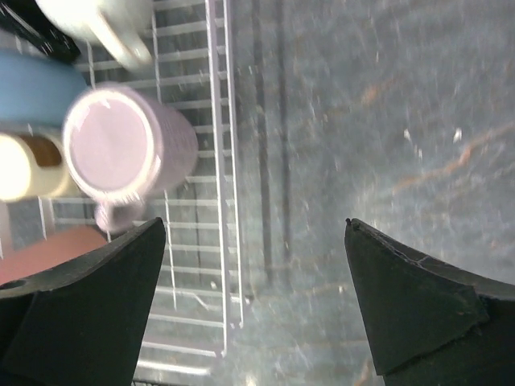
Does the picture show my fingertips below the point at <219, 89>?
Yes.

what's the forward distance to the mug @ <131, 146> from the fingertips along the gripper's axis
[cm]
About 11 centimetres.

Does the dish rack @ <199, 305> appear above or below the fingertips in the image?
Below.

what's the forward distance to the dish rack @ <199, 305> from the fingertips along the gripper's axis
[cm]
About 6 centimetres.

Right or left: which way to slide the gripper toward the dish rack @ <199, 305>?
Left.

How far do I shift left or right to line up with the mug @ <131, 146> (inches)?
4 inches to the left.

